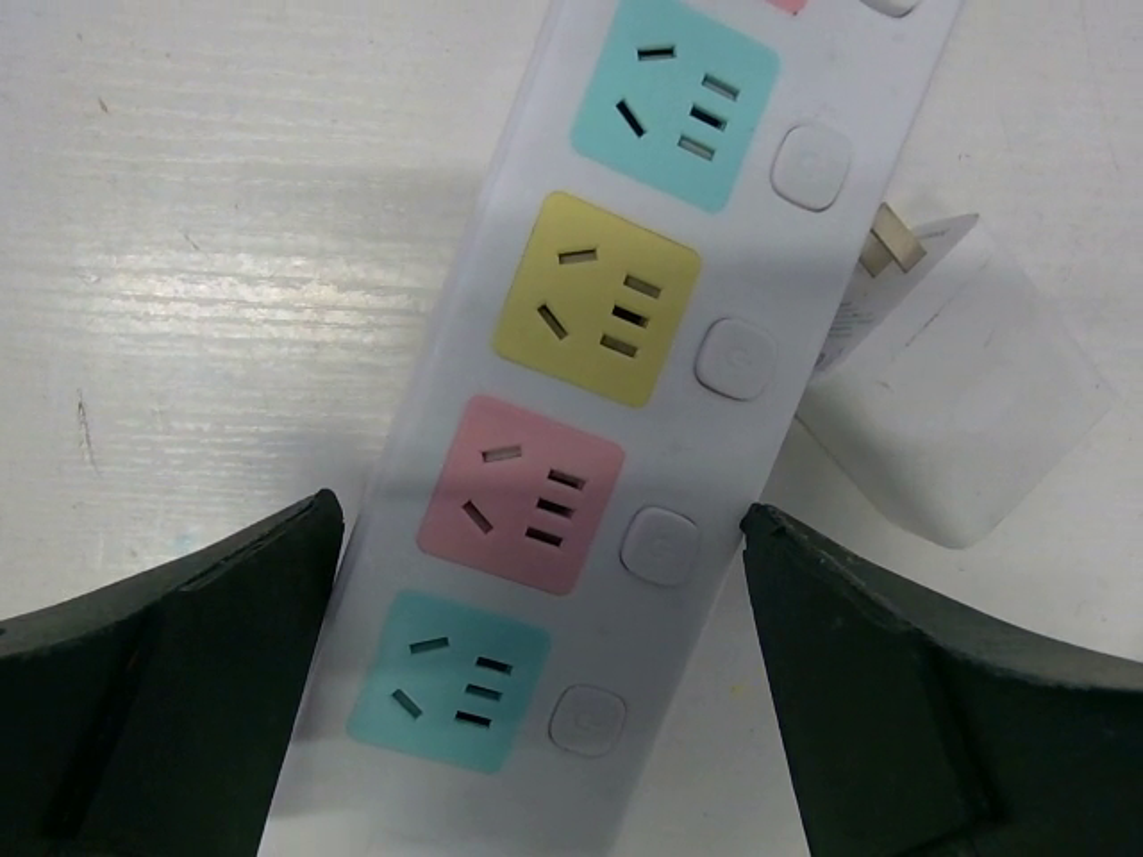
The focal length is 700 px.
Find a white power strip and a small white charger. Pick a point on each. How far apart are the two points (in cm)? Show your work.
White power strip: pixel (608, 341), depth: about 13.0 cm
Small white charger: pixel (947, 420), depth: about 15.2 cm
Offset across the image: about 7.7 cm
Depth offset = 15.2 - 13.0 = 2.2 cm
Distance = sqrt(offset across the image^2 + depth offset^2) = sqrt(7.7^2 + 2.2^2) = 8.0 cm
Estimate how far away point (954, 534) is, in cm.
15.7
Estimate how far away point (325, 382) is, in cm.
16.1
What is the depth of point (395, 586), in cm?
13.0
